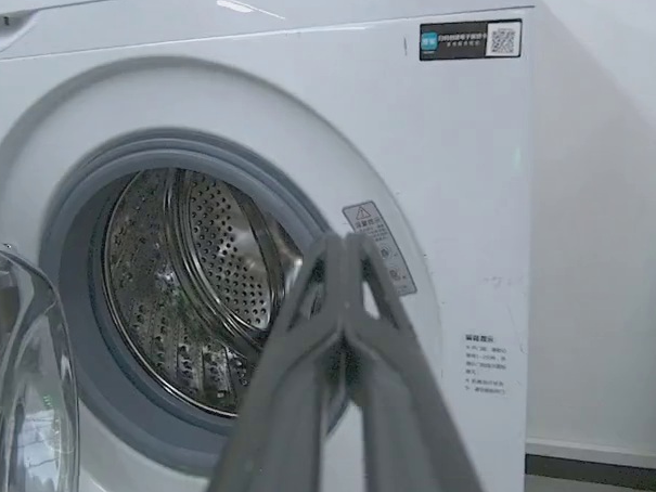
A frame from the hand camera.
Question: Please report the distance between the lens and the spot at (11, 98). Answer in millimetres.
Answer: 488 mm

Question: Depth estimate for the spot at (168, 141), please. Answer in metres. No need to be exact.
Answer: 0.46 m

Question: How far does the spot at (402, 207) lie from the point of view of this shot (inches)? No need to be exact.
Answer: 15 in

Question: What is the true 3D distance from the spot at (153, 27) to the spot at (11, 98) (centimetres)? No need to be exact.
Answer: 17 cm

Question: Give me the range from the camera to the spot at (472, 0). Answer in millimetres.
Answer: 347 mm

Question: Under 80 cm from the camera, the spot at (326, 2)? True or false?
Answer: true

